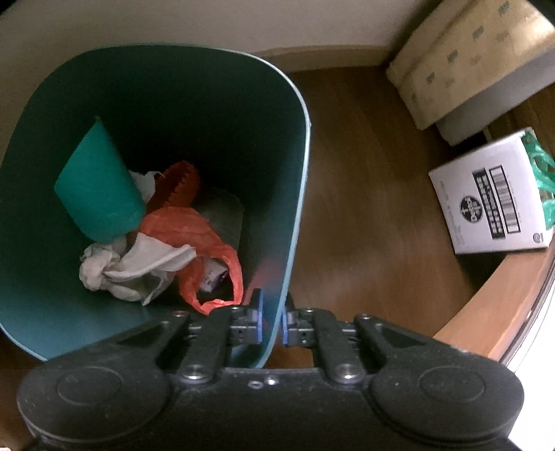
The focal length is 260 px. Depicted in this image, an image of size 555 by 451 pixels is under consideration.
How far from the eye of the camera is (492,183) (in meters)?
0.32

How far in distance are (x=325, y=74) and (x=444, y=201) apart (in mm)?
348

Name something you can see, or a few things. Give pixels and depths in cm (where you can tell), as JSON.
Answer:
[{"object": "crinkly orange plastic bag", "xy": [194, 239]}, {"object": "wadded white tissue", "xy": [114, 271]}, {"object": "teal cup", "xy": [99, 194]}, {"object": "brown wood floor", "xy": [364, 215], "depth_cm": 41.5}, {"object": "white cardboard box", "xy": [492, 205], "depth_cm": 33.1}]

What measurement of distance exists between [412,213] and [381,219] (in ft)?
0.25

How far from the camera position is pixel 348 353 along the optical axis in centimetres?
6.3

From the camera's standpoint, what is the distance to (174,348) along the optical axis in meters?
0.07

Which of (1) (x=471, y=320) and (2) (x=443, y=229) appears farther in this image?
(2) (x=443, y=229)

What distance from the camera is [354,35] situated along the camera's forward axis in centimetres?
33.9

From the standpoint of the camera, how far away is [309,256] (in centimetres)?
39.1

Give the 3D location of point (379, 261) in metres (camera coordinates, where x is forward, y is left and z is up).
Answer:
(0.417, -0.177, -0.041)

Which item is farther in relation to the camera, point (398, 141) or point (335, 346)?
point (398, 141)

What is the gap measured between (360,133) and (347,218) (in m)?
0.16

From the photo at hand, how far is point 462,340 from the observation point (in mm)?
258

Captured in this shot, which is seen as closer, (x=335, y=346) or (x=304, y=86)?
(x=335, y=346)

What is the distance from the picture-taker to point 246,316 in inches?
3.94

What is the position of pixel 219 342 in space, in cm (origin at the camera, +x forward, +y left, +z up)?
(7.0, 1.7, -3.1)

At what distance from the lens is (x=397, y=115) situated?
0.45 m

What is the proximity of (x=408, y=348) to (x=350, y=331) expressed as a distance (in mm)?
27
